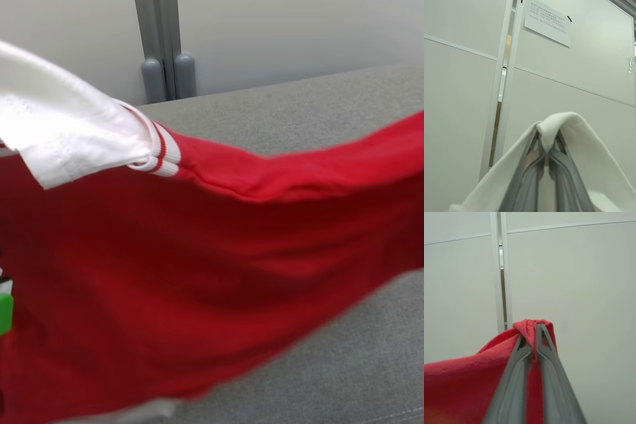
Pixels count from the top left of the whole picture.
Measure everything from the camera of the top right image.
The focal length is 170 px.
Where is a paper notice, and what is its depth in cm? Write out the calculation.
Pixel: (547, 23)
Edges: (524, 10), (570, 32)
Size in the image = sqrt((570 - 524)^2 + (32 - 10)^2) = 51 px
Physical size: about 29.0 cm
Distance = focal length * physical size / size in the image = 170 * 29.0 / 51 = 96.7 cm
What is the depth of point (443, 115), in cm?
63.6
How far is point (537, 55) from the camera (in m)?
0.863
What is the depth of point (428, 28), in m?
0.637
